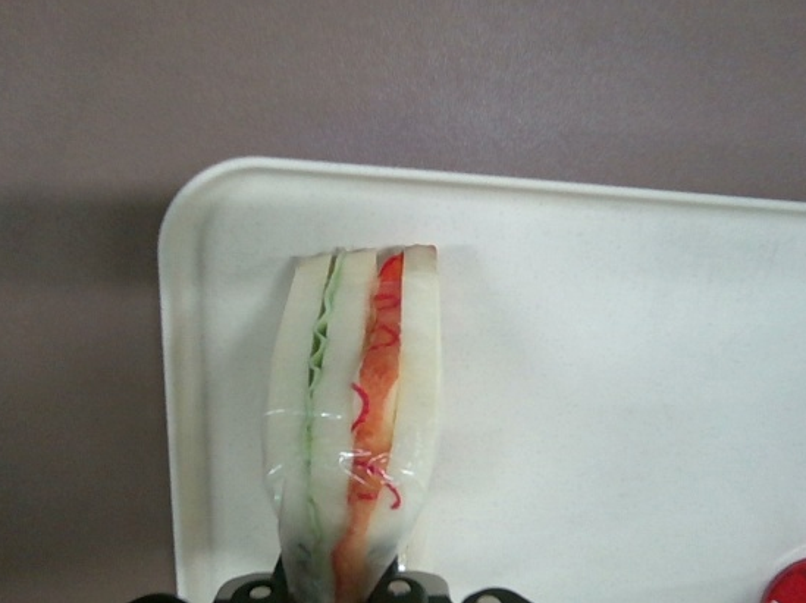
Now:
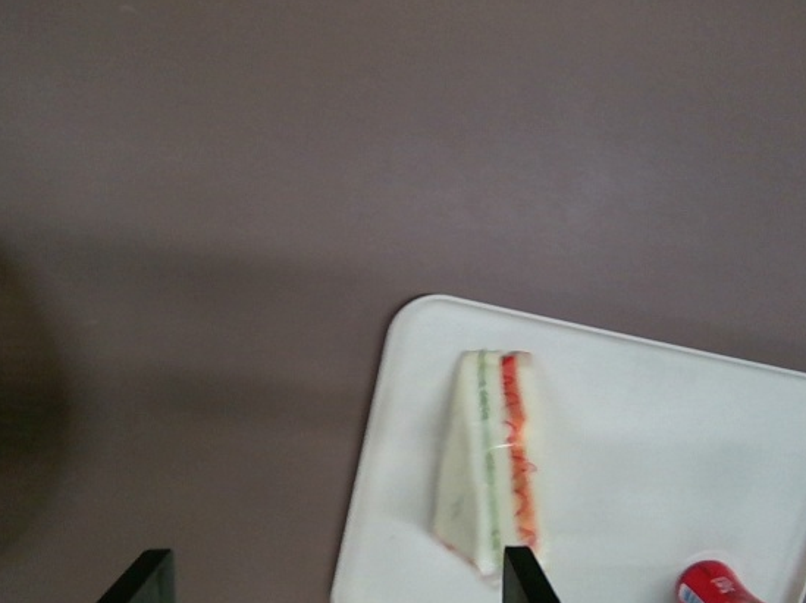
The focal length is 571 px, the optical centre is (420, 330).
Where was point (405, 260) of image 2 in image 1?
[169, 96]
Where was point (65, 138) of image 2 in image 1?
out of view
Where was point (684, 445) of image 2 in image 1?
[761, 377]
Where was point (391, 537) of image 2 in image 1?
hidden
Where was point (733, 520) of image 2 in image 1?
out of view
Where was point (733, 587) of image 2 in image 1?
out of view
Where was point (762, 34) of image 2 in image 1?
out of view
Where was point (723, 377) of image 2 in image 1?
out of view
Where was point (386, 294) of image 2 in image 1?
[147, 173]
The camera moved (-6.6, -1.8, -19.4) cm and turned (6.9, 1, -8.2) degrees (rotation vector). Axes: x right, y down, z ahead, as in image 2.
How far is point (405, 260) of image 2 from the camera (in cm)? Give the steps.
In image 1: (169, 96)
Lens distortion: small
Corrected for the turn = (169, 96) rotated by (-6.9, -1, 8.2) degrees = (198, 139)
Shift in x = 198 - 405 = -207 px
Pixels from centre = 198 - 420 = -222 px
Depth = (focal length * move right - pixels from centre * move ahead) / shift = (571 * (-6.6) - (-222) * (-19.4)) / (-207) = (-3768.6 - 4306.8) / (-207) = -8075.4 / (-207) = 39.0 cm
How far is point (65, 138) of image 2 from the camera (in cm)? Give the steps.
In image 1: out of view, so can't triangulate
Depth by eye ~ 35.4 cm
